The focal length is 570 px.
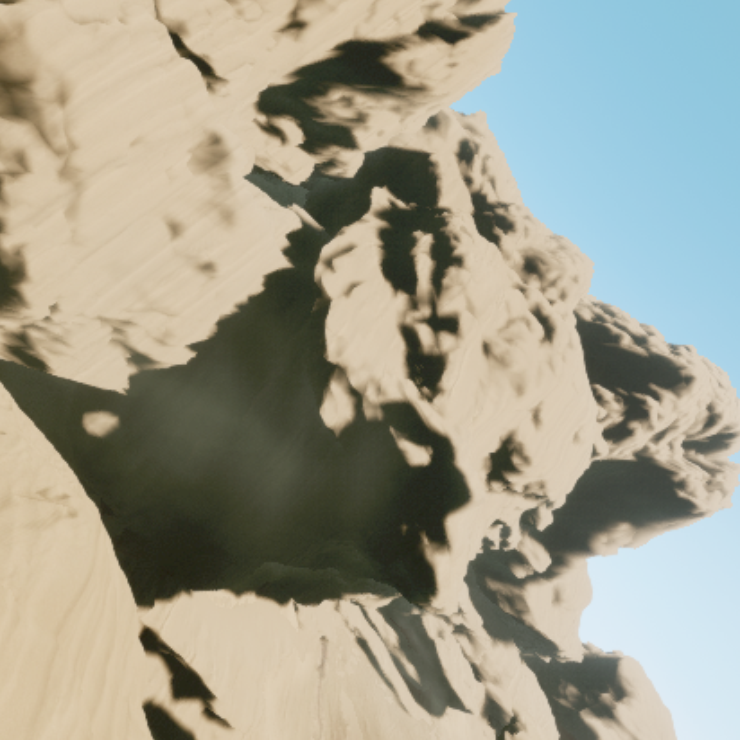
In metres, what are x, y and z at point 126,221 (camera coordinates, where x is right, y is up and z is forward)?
(-11.58, 7.13, 26.43)

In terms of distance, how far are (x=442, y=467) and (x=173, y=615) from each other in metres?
18.5

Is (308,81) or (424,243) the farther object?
(424,243)

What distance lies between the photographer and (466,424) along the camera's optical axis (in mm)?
35744

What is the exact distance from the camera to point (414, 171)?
5171 centimetres

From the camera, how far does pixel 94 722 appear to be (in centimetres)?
1070

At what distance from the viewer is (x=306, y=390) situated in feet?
115

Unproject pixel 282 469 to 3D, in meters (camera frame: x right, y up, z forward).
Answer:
(-4.94, -5.40, 33.24)

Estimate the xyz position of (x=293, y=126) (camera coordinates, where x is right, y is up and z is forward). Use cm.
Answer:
(-561, 1797, 4021)

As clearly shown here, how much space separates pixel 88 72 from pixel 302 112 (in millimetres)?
20475

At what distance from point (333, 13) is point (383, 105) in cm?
1037

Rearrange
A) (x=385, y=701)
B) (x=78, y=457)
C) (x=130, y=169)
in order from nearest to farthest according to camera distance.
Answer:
(x=130, y=169) → (x=78, y=457) → (x=385, y=701)

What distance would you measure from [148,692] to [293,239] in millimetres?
28188

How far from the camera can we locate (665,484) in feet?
214

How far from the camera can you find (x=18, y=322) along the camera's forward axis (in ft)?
87.1

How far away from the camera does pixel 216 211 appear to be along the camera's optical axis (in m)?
28.9

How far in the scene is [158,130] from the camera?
80.1 ft

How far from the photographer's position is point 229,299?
3153 cm

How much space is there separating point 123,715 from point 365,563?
24.0m

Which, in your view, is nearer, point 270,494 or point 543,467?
point 270,494

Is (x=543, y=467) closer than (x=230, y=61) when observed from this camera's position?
No

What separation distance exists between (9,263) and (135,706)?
58.6ft

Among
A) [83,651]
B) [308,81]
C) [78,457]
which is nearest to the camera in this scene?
[83,651]
